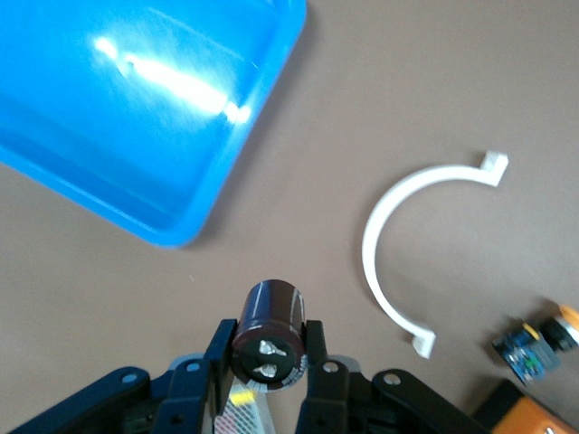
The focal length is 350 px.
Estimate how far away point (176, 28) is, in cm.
32.3
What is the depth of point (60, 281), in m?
0.366
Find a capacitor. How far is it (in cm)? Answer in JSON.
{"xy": [269, 334], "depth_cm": 13.3}
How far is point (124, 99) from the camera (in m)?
0.334
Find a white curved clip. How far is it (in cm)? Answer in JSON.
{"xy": [370, 255], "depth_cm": 32.3}
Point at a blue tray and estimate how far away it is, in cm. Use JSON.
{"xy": [136, 117], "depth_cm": 33.6}
